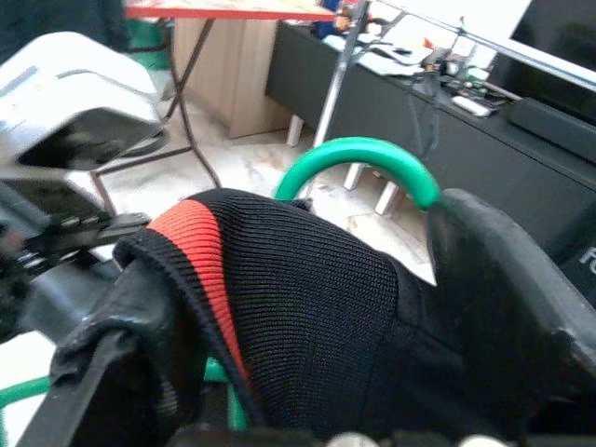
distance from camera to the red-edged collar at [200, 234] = 3 inches
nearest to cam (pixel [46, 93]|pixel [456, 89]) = pixel [46, 93]
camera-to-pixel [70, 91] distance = 5 inches
